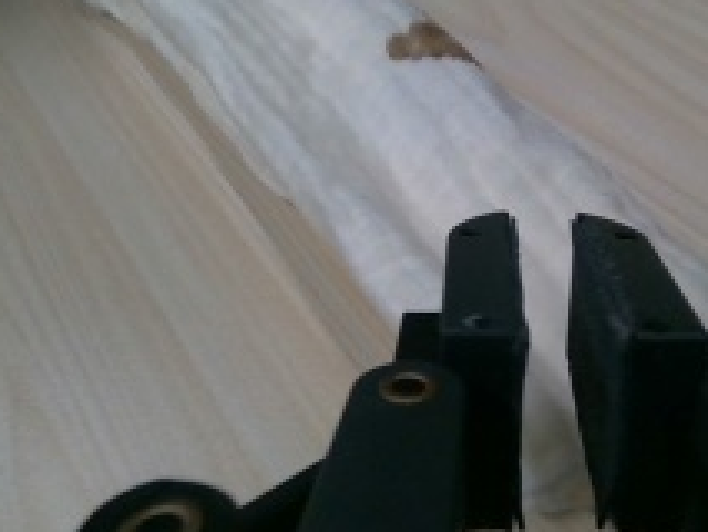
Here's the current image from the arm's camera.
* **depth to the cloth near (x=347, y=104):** 7.9 inches
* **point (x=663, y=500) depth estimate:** 2.9 inches
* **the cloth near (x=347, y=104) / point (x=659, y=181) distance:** 3.5 inches
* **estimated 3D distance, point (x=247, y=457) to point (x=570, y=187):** 3.8 inches
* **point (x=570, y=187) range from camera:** 6.4 inches
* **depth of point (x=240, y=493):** 6.5 inches
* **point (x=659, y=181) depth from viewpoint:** 7.1 inches
